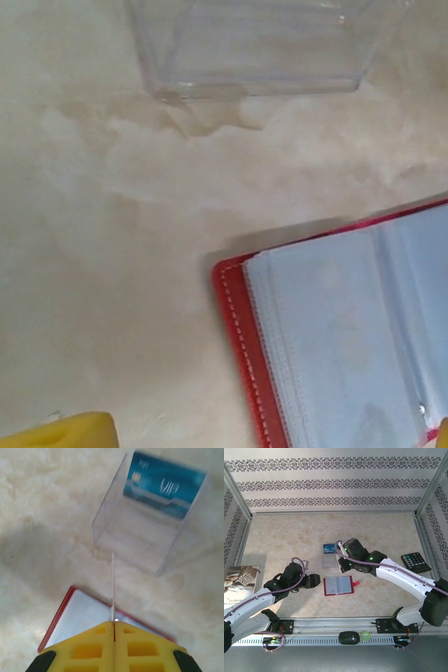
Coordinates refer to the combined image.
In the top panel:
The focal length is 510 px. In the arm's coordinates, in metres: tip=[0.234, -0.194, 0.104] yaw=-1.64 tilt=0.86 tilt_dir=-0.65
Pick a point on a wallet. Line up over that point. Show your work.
Wallet: at (385, 354)
Spot straight below the gripper: (126, 410)
Offset right in the image ≈ 0.103 m
Offset up in the image ≈ 0.021 m
Image right, in the arm's axes = (cos(yaw), sin(yaw)) = (cos(-1.64), sin(-1.64)) = (-0.069, -0.998)
Image up, in the arm's axes = (-sin(yaw), cos(yaw)) = (0.998, -0.069)
Move = offset right × image right + offset up × image up = 0.103 × (-0.069, -0.998) + 0.021 × (0.998, -0.069) = (0.014, -0.104) m
Goal = tip + move = (0.234, -0.194) + (0.014, -0.104) = (0.248, -0.298) m
Length of the move = √(0.014² + (-0.104)²) = 0.105 m
Lined up already (within 0.02 m)? 0.105 ≥ 0.02, so no
